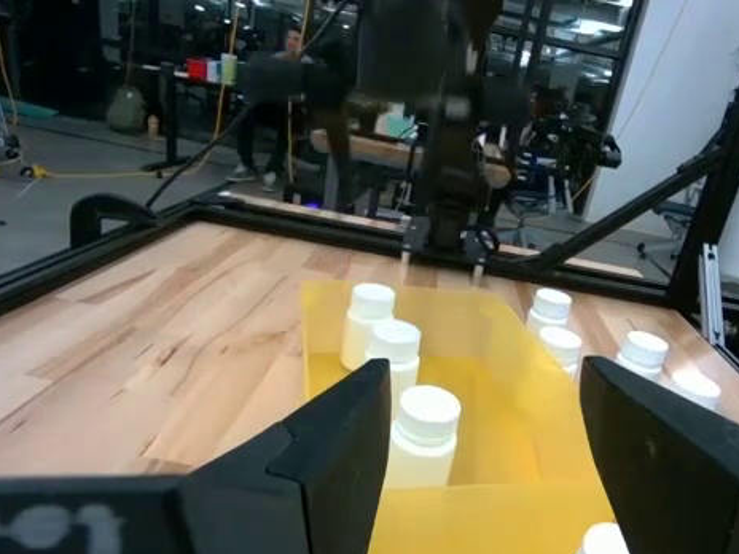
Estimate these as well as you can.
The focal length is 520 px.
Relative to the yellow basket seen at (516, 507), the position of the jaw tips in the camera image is higher.
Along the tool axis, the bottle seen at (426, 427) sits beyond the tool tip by 14.3 cm.
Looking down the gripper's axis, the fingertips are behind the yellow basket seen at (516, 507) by 11.3 cm.
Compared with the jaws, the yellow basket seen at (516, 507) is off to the right.
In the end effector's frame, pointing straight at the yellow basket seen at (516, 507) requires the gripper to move down.
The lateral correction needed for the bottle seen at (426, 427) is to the left.
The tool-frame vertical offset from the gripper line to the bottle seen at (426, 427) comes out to 11.0 cm down.
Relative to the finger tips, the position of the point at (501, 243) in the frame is higher.
